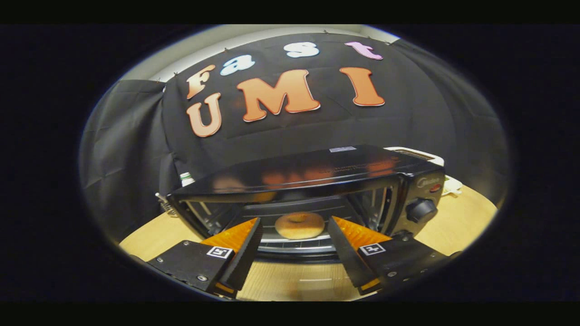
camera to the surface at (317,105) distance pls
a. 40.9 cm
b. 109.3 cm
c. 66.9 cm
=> c
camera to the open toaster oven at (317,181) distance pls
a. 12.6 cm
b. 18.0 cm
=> a
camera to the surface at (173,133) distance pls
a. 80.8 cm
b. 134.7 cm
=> a
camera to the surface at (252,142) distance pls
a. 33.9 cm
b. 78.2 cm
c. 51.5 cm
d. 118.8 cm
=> b
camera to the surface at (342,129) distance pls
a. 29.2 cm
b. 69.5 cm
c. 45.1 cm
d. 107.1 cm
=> b
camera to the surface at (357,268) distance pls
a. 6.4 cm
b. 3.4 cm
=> a
